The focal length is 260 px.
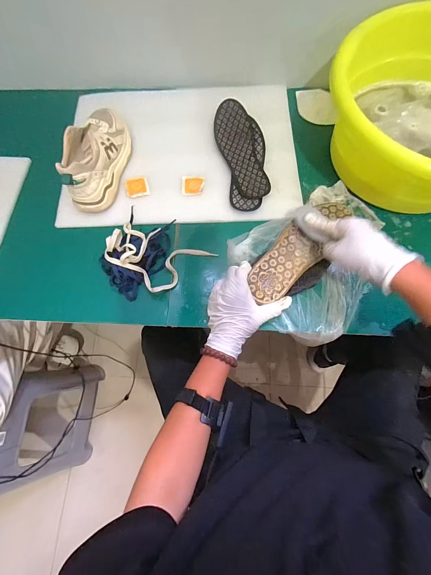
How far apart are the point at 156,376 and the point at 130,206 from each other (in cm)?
39.8

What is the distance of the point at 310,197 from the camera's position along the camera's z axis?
20.27 inches

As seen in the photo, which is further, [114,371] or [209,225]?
[114,371]

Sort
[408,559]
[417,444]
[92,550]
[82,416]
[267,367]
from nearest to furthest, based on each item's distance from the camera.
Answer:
1. [408,559]
2. [92,550]
3. [417,444]
4. [82,416]
5. [267,367]

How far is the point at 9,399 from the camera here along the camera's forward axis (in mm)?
634

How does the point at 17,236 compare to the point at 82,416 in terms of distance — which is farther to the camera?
the point at 82,416

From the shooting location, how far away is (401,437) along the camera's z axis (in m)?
0.512

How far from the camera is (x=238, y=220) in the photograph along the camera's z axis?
0.524 metres

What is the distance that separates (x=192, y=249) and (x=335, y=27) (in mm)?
549

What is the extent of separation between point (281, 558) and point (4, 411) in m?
0.702

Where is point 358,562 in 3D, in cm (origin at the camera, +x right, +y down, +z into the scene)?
(10.7, 20.5, 19.3)

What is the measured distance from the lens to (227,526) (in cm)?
26.3

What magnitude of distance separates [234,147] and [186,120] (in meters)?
0.127

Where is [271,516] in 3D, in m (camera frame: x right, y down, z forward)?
(0.056, 0.232, 0.262)

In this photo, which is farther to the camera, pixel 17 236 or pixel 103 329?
pixel 103 329

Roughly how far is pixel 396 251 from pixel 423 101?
16.79 inches

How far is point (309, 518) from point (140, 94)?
2.635 feet

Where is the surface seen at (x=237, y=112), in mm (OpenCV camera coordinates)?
(50, -393, 580)

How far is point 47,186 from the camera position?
0.557 m

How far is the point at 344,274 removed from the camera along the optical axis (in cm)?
49.0

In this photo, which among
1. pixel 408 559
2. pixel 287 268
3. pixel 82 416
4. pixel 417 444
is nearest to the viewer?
pixel 408 559

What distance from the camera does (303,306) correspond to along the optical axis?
476 millimetres

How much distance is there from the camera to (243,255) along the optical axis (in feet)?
1.634
